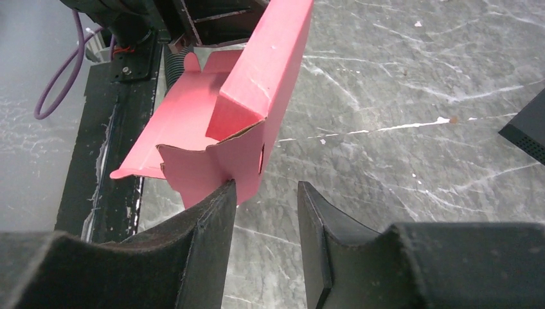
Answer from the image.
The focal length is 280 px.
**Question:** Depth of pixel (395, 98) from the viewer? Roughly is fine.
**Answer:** approx. 0.40 meters

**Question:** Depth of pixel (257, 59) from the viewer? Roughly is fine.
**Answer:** approx. 0.14 meters

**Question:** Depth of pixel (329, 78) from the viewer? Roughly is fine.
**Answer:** approx. 0.42 meters

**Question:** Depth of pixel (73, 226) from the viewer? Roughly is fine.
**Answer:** approx. 0.37 meters

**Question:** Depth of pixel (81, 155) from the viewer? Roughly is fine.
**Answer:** approx. 0.42 meters

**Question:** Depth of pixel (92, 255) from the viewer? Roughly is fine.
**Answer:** approx. 0.04 meters

